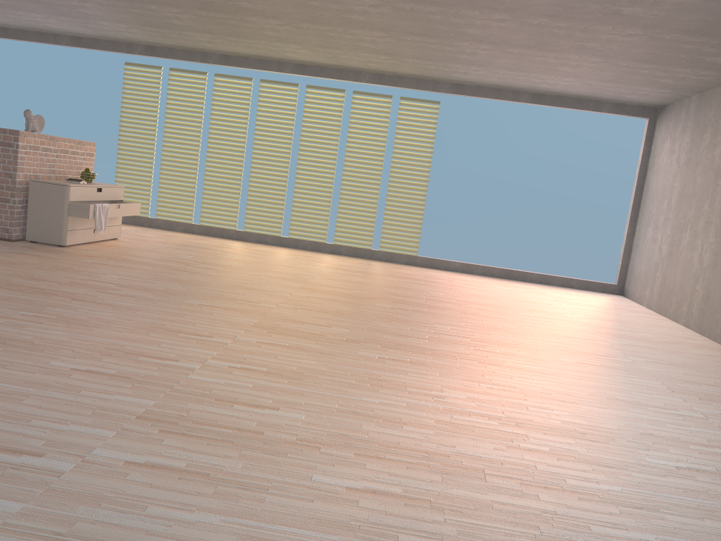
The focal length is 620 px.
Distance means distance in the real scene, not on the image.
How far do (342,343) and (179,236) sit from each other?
5042 millimetres

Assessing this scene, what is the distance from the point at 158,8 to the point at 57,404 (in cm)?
518

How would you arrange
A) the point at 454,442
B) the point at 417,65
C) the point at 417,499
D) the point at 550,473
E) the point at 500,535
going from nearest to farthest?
the point at 500,535, the point at 417,499, the point at 550,473, the point at 454,442, the point at 417,65

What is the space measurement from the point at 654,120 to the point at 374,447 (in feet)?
23.9

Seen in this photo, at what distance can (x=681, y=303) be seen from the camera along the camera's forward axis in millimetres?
6539

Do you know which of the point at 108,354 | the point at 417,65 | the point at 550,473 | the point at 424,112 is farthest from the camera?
the point at 424,112

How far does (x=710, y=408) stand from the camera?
3.53m

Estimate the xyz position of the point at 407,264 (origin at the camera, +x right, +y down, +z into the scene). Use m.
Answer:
(0.64, -0.08, 8.57)

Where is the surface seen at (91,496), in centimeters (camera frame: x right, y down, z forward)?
(-76, 64, 177)

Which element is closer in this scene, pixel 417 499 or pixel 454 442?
pixel 417 499

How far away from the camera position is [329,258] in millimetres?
8113

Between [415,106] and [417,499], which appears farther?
[415,106]

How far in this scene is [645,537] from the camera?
6.47 ft

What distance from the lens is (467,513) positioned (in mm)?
1966

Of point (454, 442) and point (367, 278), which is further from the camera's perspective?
point (367, 278)

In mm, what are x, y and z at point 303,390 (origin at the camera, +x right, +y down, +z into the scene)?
(-267, 558, 2904)

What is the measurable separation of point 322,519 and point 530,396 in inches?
70.1

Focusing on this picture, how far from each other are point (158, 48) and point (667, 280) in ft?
23.3

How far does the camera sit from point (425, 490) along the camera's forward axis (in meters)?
2.08

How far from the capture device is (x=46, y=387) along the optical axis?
8.27 feet

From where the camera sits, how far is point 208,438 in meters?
2.26

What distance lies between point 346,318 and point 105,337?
1.81 metres

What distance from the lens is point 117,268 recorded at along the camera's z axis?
537 cm
